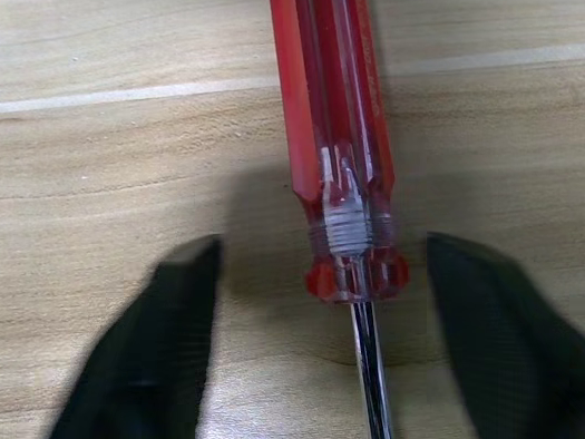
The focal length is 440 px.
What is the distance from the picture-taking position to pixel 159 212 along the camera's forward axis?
0.113m

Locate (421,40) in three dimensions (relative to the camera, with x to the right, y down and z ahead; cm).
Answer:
(3.5, -4.8, 11.7)

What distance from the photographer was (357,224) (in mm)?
96

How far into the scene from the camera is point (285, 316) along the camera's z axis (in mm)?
106

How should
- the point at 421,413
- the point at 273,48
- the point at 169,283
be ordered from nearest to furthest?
1. the point at 169,283
2. the point at 421,413
3. the point at 273,48

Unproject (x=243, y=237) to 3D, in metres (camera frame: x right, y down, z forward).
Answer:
(-0.013, 0.005, 0.111)

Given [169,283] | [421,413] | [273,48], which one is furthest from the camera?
[273,48]

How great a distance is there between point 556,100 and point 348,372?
0.088 meters

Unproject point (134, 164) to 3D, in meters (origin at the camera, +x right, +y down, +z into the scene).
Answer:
(-0.042, -0.015, 0.116)

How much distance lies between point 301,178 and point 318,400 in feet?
0.169

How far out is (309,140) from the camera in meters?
0.099

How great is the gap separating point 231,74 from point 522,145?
0.079 metres

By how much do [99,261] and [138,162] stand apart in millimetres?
28

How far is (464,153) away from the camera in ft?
0.368

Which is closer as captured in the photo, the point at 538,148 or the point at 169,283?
the point at 169,283

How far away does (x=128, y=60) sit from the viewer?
0.121m

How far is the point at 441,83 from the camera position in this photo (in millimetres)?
115

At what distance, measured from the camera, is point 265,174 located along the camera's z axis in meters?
0.114

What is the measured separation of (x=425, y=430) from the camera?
9.8 cm

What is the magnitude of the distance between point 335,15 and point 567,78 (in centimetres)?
6.5

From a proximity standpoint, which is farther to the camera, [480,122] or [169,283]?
[480,122]

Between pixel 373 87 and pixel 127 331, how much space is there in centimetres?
7.3

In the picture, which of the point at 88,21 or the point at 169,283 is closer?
the point at 169,283
